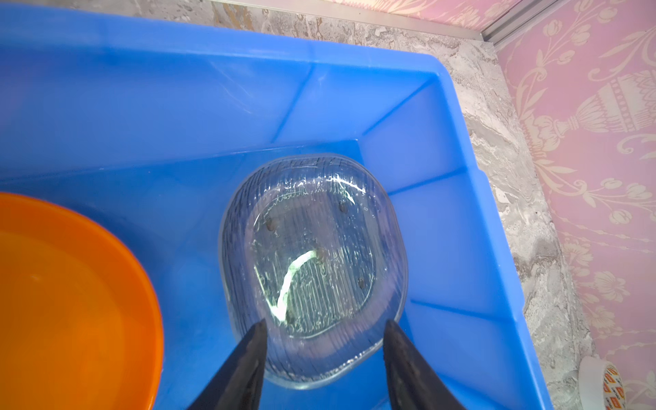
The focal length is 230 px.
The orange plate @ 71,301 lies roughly 12.2 centimeters from the fingertips.
